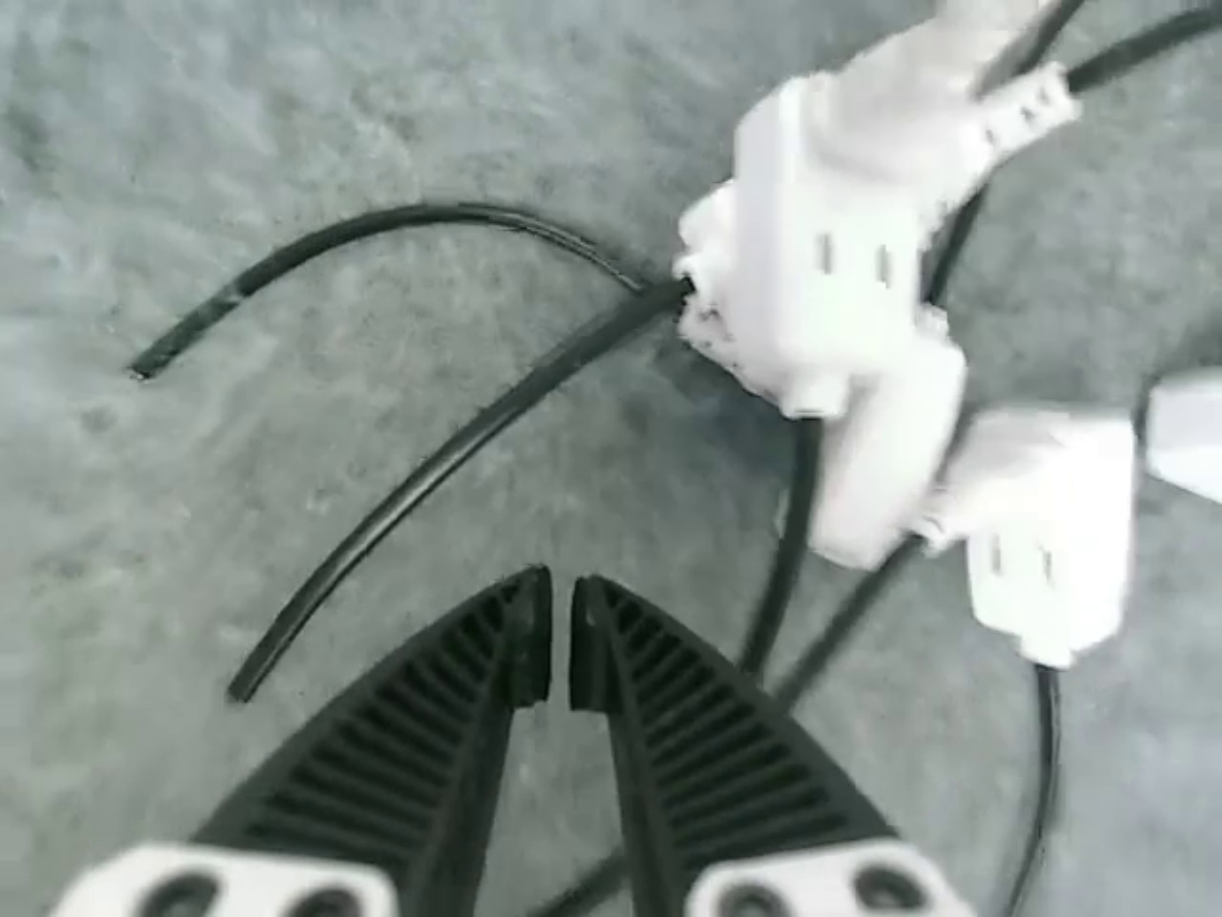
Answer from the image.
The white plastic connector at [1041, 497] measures 0.046 m across.
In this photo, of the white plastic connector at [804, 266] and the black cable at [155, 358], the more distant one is the black cable.
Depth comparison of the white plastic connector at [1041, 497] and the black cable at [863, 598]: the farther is the black cable.
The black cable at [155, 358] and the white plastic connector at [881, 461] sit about 0.149 m from each other.
